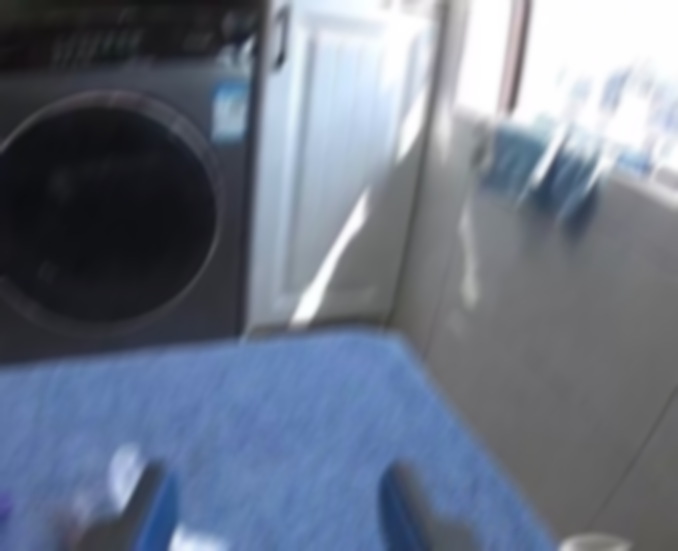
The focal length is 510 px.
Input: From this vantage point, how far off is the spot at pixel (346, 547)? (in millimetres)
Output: around 327 millimeters
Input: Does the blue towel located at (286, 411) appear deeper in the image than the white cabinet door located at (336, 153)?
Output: no
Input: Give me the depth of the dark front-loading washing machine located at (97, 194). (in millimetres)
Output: around 864 millimeters
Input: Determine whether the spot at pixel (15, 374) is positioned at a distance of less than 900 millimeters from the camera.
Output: yes
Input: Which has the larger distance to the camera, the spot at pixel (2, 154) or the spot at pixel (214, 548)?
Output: the spot at pixel (2, 154)
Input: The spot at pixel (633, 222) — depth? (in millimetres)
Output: around 701 millimeters
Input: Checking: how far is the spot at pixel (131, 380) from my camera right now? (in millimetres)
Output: around 451 millimeters
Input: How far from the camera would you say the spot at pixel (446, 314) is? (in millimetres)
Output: around 1171 millimeters
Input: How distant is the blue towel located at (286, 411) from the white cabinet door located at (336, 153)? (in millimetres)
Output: around 756 millimeters
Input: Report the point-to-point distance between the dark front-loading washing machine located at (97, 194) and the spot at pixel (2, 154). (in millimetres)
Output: around 201 millimeters
